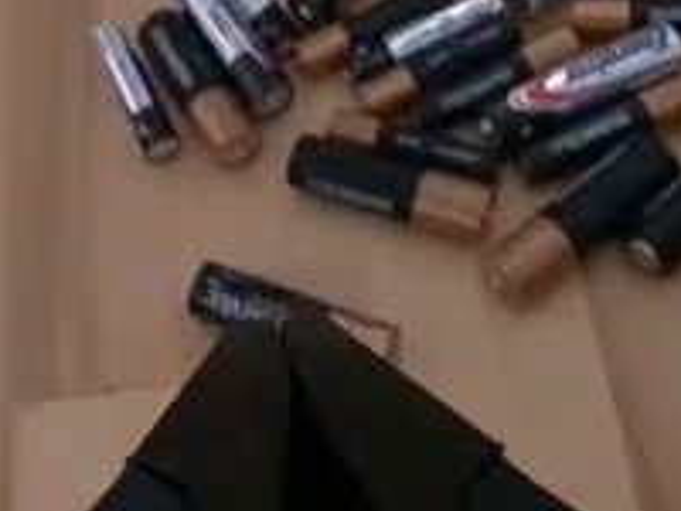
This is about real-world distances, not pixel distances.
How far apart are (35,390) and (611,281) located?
5.33 inches

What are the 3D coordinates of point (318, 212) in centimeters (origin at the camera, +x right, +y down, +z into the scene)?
(-0.6, -1.1, 27.4)

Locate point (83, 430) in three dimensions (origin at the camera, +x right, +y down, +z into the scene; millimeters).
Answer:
(-61, 41, 256)

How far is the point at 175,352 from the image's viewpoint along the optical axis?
26.2cm

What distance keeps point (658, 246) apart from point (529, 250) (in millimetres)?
27

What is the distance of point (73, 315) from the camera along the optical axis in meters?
0.27

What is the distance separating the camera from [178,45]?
11.31 inches

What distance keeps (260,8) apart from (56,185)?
72mm

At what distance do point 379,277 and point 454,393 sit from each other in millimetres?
32

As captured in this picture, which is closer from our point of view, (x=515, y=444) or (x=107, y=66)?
(x=515, y=444)

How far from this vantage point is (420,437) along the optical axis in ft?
0.26

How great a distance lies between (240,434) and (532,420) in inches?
6.91

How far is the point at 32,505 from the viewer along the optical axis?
24.9cm

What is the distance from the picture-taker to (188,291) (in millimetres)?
257

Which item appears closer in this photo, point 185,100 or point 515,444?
point 515,444

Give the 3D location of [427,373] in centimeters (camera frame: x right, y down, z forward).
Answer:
(1.8, 2.6, 25.4)

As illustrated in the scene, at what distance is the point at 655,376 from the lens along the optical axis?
24.9 centimetres

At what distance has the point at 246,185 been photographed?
0.917 feet

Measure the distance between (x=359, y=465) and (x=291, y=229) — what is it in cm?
19.8

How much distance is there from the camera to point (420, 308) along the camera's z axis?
0.855ft

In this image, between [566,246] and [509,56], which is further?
[509,56]
